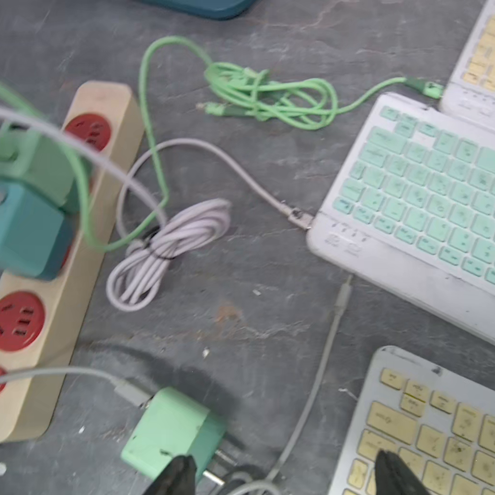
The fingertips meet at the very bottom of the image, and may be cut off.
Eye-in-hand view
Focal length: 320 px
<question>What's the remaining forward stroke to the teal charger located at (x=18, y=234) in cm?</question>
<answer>10.7cm</answer>
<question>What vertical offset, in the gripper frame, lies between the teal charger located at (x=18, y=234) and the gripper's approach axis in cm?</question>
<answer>3.3cm up</answer>
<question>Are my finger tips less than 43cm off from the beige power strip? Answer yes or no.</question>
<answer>Yes</answer>
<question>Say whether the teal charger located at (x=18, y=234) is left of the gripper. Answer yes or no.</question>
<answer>Yes</answer>
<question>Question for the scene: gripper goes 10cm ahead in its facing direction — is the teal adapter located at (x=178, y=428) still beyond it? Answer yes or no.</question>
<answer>No</answer>
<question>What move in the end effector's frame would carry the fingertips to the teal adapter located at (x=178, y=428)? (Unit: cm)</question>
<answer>6.3cm to the left / 6.2cm down / 6.8cm forward</answer>
